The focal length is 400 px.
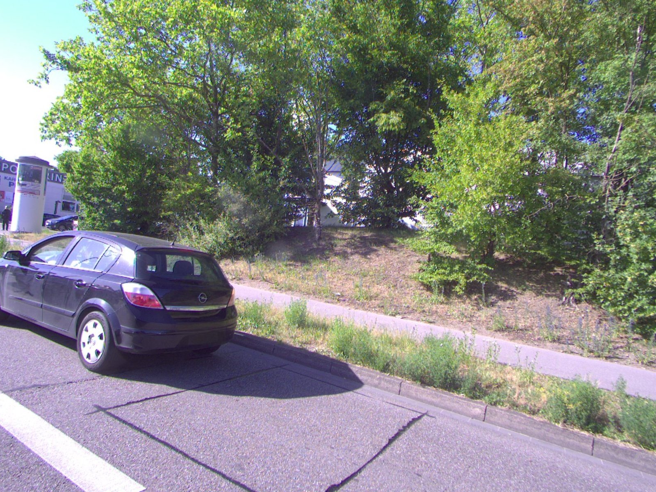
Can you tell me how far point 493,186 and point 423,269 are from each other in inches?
115

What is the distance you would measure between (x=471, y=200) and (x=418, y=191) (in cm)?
571

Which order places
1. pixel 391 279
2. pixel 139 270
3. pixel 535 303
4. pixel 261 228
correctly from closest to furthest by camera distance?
1. pixel 139 270
2. pixel 535 303
3. pixel 391 279
4. pixel 261 228

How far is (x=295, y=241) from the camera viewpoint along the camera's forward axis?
15412 mm

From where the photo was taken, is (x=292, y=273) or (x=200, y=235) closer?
(x=292, y=273)

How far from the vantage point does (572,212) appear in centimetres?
922

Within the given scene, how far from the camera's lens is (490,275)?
37.0 ft

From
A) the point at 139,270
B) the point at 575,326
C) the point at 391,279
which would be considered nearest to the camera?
the point at 139,270

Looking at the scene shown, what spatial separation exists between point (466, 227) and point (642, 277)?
143 inches

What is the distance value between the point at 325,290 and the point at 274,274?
2.45 meters

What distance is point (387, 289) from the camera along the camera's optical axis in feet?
36.7

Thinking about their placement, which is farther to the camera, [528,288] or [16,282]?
[528,288]

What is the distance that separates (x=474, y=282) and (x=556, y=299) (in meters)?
1.97

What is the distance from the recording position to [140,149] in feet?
60.2

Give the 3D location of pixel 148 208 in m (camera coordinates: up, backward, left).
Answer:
(1.57, -17.57, 7.80)

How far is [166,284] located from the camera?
14.1ft

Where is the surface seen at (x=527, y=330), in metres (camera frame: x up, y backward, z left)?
(-1.74, -8.60, -4.24)

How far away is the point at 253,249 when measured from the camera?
14869mm

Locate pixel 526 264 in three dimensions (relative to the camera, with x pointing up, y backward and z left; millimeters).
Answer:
(-509, -11575, -5668)

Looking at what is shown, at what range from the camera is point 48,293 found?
4806 mm

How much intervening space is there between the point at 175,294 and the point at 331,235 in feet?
38.9

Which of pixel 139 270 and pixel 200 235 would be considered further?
pixel 200 235

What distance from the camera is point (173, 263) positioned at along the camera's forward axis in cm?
451
